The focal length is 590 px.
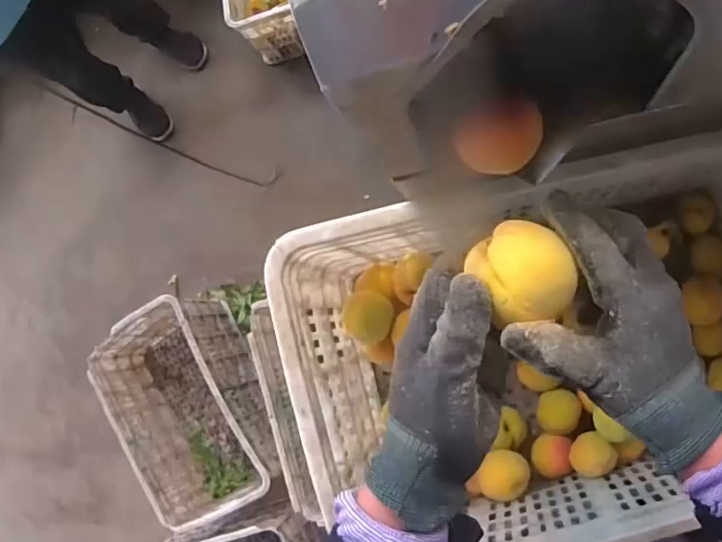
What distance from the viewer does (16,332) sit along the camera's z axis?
1789 mm

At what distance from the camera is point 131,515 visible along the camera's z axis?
69.51 inches

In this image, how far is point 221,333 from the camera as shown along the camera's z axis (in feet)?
5.030

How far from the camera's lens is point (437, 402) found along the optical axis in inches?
11.83

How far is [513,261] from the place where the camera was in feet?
0.993

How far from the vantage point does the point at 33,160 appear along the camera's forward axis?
1815 mm

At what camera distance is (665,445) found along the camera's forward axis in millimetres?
278

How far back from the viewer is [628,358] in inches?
11.14
